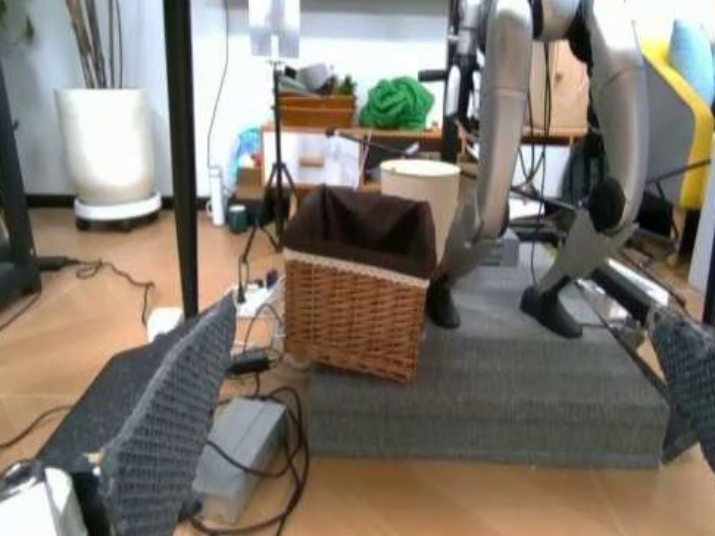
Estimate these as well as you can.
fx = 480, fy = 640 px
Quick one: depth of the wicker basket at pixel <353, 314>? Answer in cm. Approx. 100.4 cm.
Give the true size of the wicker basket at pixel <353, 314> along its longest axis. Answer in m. Approx. 0.290 m.
